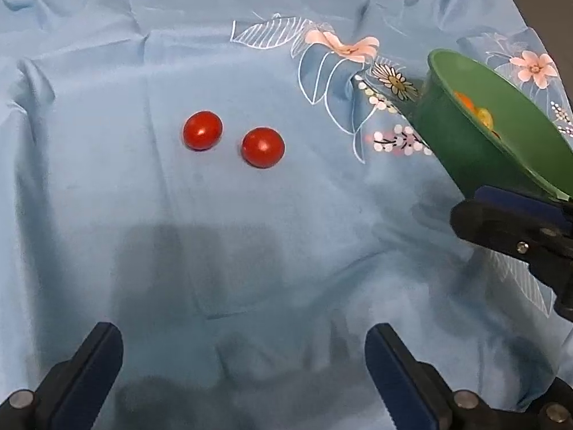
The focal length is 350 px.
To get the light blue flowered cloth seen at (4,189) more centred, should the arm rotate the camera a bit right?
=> no
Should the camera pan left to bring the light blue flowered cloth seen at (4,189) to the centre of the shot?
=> yes
